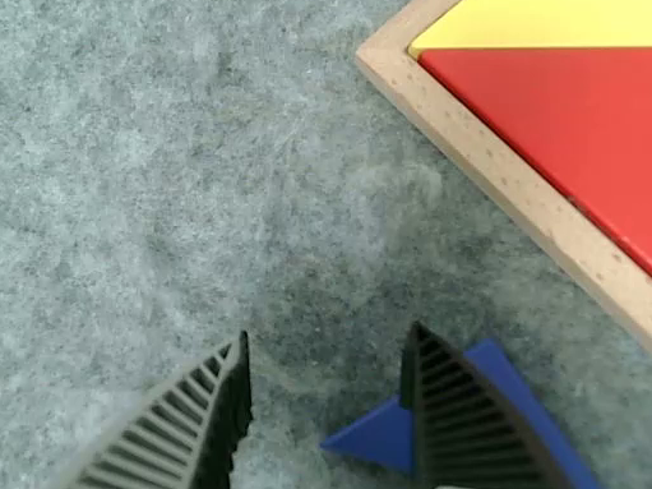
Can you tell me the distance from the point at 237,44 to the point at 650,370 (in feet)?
0.433

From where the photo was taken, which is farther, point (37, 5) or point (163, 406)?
point (37, 5)

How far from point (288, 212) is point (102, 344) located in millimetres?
62

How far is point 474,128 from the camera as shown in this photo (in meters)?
0.140

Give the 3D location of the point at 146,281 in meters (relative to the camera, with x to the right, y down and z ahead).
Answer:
(-0.049, 0.010, 0.155)

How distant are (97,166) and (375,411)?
0.102 meters

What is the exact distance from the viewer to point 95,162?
16.4 cm

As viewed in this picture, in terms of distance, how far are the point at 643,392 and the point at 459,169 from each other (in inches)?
2.54

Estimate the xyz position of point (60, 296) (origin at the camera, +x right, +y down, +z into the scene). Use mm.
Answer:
(-74, 14, 157)

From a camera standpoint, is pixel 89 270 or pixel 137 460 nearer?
pixel 137 460

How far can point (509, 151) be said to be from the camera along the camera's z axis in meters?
0.138

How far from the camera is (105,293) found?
0.511 feet

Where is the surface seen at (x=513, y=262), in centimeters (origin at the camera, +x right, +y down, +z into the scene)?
(4.5, 0.4, 14.2)

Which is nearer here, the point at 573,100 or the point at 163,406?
the point at 163,406

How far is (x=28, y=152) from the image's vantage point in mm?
168

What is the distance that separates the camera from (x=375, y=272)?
14.3cm

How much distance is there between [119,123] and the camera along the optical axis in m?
0.165

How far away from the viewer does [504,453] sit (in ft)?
0.289

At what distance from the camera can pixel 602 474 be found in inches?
5.15

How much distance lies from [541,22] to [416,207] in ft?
0.172

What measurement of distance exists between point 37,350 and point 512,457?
12.9 cm
